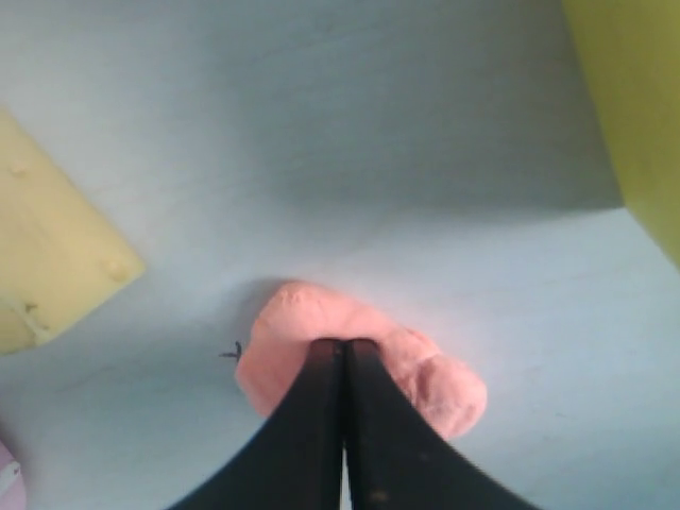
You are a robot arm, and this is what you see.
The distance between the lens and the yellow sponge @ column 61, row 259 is 0.10 m.
